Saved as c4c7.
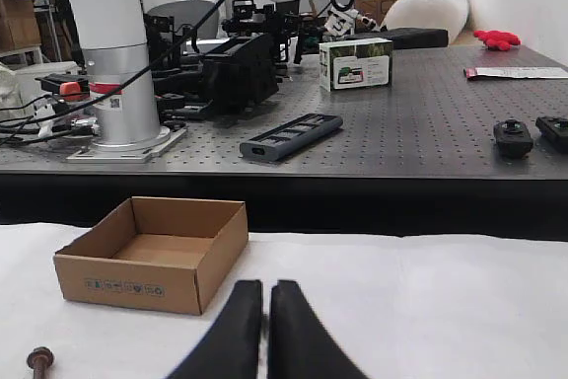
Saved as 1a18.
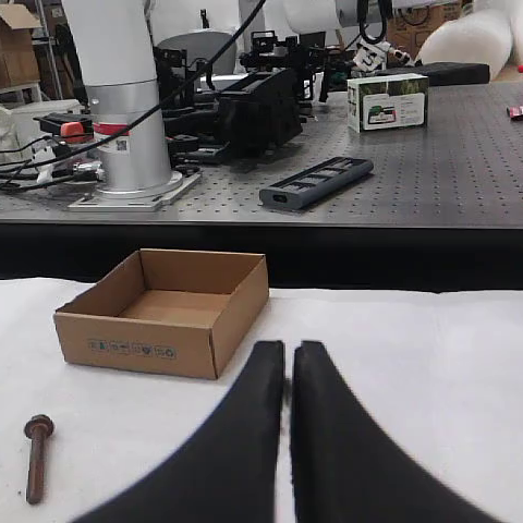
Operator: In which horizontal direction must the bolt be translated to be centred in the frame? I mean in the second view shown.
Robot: right
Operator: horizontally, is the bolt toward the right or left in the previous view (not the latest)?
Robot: left
